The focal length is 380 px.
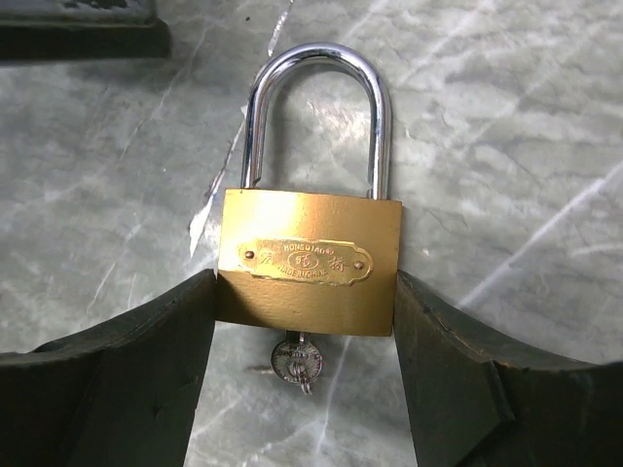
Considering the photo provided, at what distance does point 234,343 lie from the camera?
0.171 meters

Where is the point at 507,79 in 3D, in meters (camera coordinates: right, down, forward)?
(0.069, -0.056, 0.138)

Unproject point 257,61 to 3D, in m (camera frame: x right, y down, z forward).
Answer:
(-0.026, -0.072, 0.162)

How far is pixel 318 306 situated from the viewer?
0.138 m

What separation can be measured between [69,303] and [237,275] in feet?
0.363

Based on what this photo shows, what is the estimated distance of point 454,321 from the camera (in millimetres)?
93

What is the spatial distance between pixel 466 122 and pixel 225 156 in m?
0.100

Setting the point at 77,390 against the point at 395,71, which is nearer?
the point at 77,390

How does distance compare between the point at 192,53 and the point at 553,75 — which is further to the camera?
the point at 192,53

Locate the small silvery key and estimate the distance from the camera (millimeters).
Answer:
(295,362), 153 millimeters

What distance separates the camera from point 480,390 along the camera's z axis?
2.67 inches

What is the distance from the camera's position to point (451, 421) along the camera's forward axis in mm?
84

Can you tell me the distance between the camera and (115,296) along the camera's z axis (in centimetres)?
18.5

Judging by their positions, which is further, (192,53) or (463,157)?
(192,53)

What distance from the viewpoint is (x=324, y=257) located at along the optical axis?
0.453ft

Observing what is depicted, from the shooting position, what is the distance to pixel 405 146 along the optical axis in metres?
0.148

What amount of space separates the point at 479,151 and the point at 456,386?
9.3cm

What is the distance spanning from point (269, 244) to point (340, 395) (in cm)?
7.2

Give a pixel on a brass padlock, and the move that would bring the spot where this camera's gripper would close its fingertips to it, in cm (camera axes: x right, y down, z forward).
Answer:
[308,262], offset (0.2, -0.7, -1.1)
